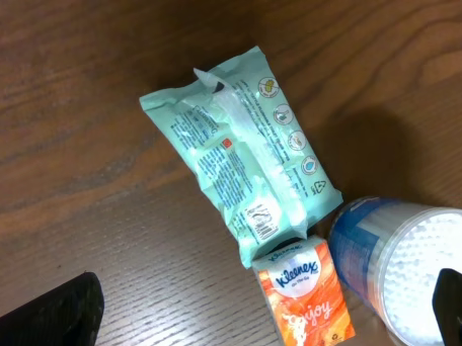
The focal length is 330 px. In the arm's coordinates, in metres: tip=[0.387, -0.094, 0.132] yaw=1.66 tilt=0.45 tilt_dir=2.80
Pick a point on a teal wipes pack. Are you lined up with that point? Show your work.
Teal wipes pack: pixel (240, 152)
Going straight down, the gripper lands at: (225, 229)
Offset right in the image ≈ 0.009 m
Offset up in the image ≈ 0.050 m
Image right, in the arm's axes = (cos(yaw), sin(yaw)) = (cos(1.66), sin(1.66)) = (-0.089, 0.996)
Image up, in the arm's axes = (-sin(yaw), cos(yaw)) = (-0.996, -0.089)
Move = offset right × image right + offset up × image up = 0.009 × (-0.089, 0.996) + 0.050 × (-0.996, -0.089) = (-0.051, 0.005) m
New position = tip + move = (0.387, -0.094) + (-0.051, 0.005) = (0.336, -0.089) m
Length of the move = √((-0.051)² + 0.005²) = 0.051 m
Lined up (within 0.02 m)? 0.051 ≥ 0.02, so no
